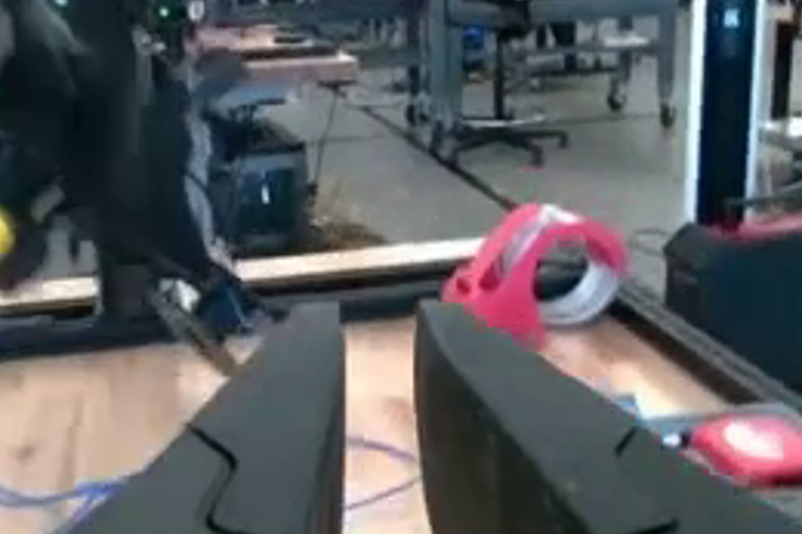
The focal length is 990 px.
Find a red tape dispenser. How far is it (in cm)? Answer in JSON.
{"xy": [491, 285], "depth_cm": 75.8}
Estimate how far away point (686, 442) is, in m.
0.548
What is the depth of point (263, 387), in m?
0.082
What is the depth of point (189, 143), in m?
0.563
